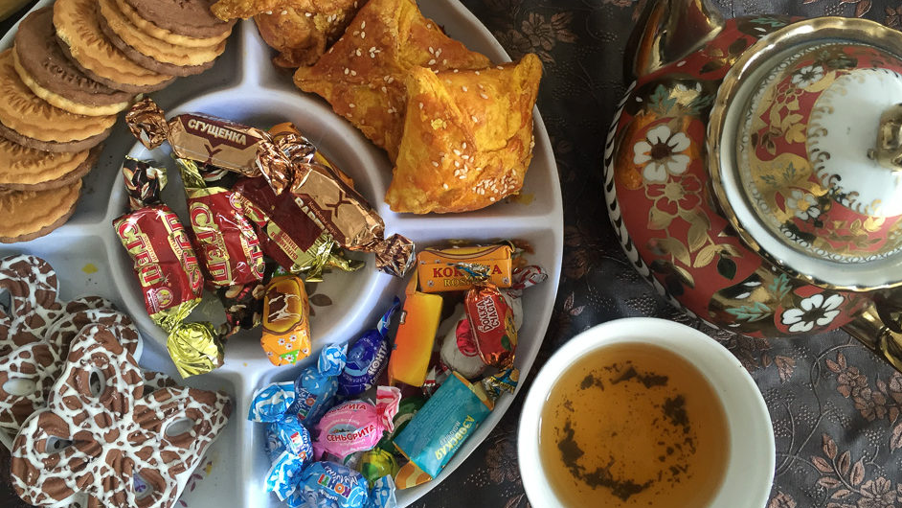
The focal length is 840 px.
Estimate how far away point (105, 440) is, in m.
0.370
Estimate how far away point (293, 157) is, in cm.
37.5
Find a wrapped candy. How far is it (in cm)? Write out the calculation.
Pixel: (167, 269)
Edge pixels: (129, 157), (200, 373)
Size in the image = √((200 − 129)² + (373 − 157)²) = 227 px
Physical size ≈ 10.1 cm
Distance from the camera = focal length × physical size ÷ size in the image = 840 × 10.1 ÷ 227 = 37.4 cm
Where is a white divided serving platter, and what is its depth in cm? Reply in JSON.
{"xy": [338, 299], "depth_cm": 40.2}
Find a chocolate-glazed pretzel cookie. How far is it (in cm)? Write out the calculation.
Pixel: (113, 440)
Edge pixels: (26, 500), (220, 392)
Size in the image = √((220 − 26)² + (500 − 392)²) = 222 px
Physical size ≈ 9.8 cm
Distance from the camera = focal length × physical size ÷ size in the image = 840 × 9.8 ÷ 222 = 37.1 cm
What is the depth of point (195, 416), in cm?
37.7
